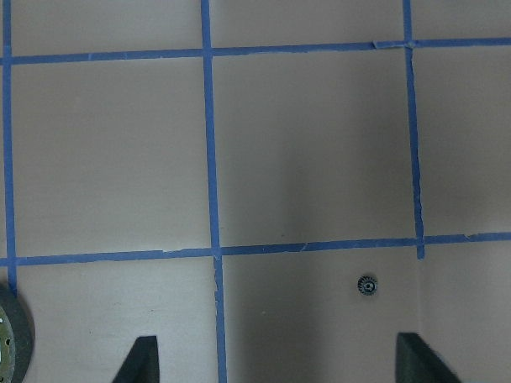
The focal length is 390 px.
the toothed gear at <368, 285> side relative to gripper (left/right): Right.
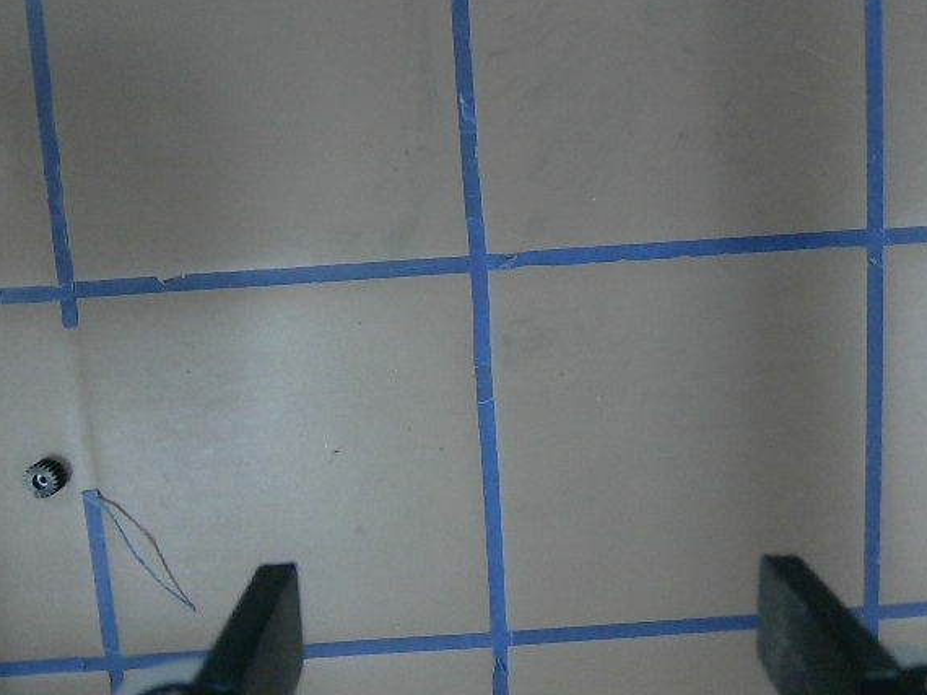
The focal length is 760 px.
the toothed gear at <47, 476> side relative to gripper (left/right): Left.
